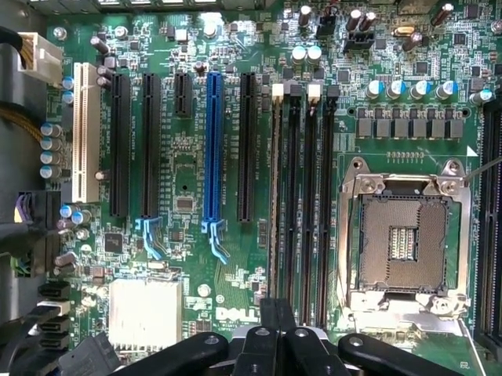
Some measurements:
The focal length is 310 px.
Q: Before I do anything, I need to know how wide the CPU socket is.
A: Around 7.9 centimetres
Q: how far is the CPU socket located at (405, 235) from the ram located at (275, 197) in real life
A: Around 8.2 centimetres
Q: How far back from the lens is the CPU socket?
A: Around 18.7 centimetres
